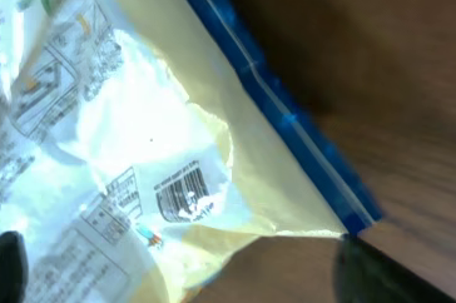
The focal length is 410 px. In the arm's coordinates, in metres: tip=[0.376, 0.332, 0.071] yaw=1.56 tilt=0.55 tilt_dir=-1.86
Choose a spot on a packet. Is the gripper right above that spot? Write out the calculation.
Packet: pixel (160, 162)
Spot straight below the gripper: (238, 192)
Error right in the image ≈ -0.030 m
Error up in the image ≈ 0.003 m
Image right, in the arm's axes = (cos(yaw), sin(yaw)) = (cos(1.56), sin(1.56)) = (0.011, 1.000)
Image up, in the arm's axes = (-sin(yaw), cos(yaw)) = (-1.000, 0.011)
Move = error right × image right + error up × image up = -0.030 × (0.011, 1.000) + 0.003 × (-1.000, 0.011) = (-0.003, -0.030) m
Target = tip + move = (0.376, 0.332) + (-0.003, -0.030) = (0.373, 0.302) m
Length of the move = √((-0.003)² + (-0.030)²) = 0.030 m
Lined up (within 0.02 m)? 0.030 ≥ 0.02, so no
